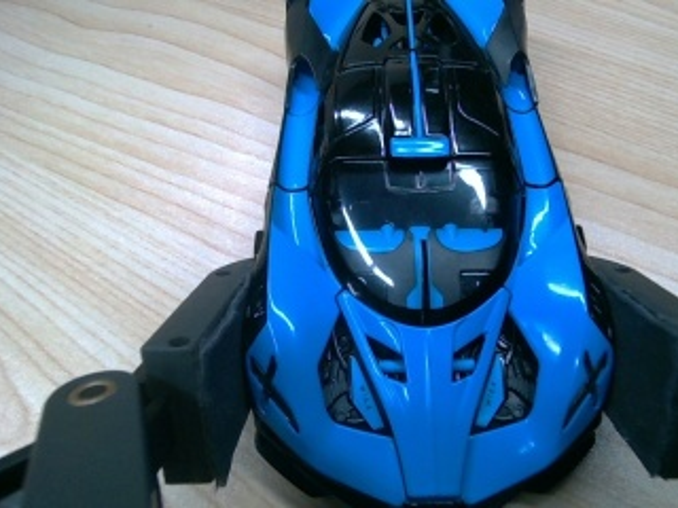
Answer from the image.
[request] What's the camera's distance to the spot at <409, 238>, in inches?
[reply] 3
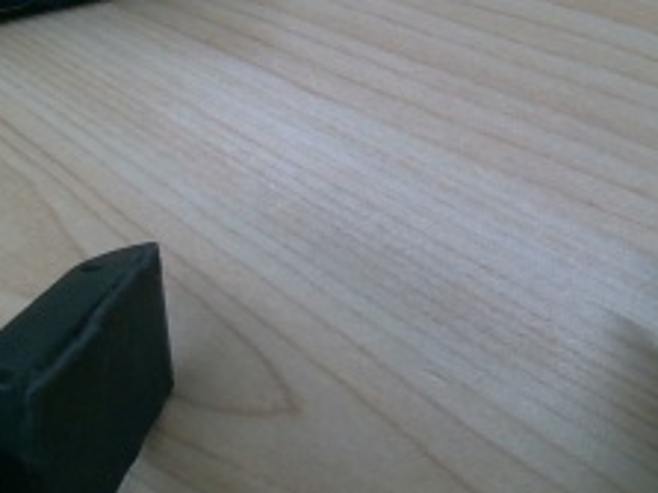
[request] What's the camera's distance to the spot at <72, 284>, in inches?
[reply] 3
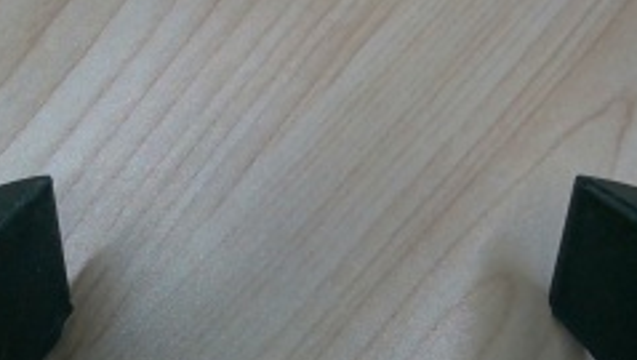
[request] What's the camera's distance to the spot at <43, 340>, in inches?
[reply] 3
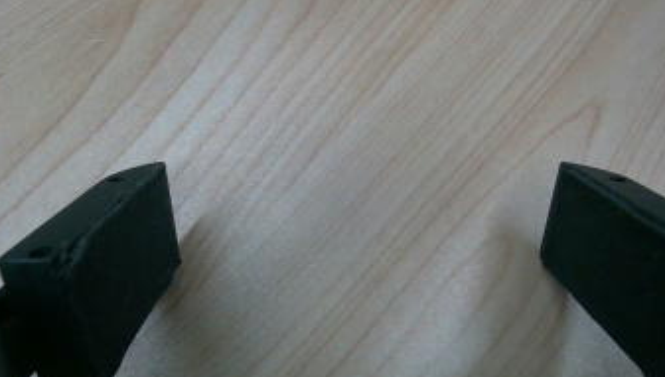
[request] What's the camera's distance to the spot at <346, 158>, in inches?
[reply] 4
